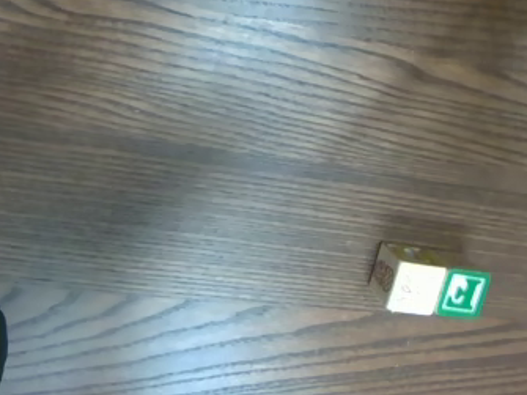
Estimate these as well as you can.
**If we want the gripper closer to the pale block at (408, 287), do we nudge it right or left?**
right

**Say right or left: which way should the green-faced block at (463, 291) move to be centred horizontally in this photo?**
left

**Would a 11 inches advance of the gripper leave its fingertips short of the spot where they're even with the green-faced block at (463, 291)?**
no

